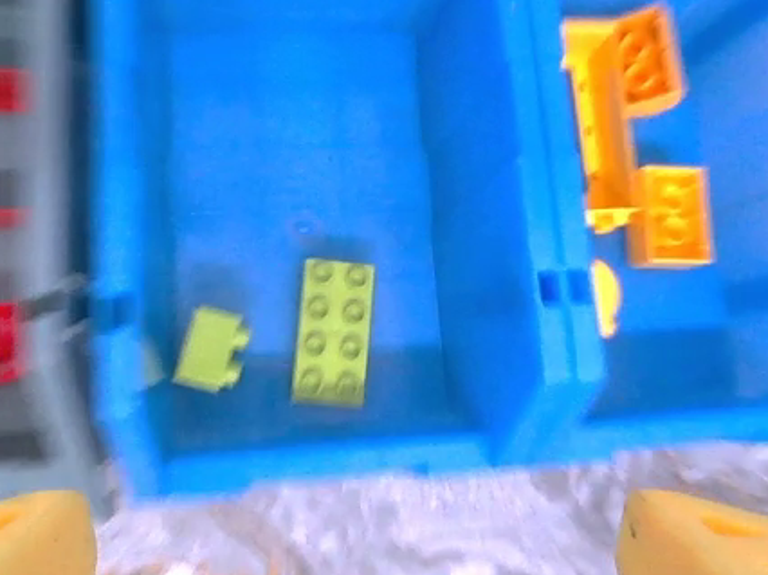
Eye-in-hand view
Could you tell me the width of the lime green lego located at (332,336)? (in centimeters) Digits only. 3.1
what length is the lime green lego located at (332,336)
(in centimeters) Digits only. 6.3
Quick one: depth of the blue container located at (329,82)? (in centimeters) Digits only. 35.6
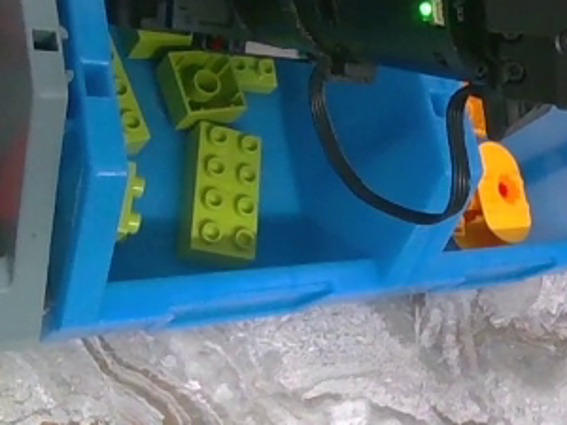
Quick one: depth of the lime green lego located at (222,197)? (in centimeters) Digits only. 33.9
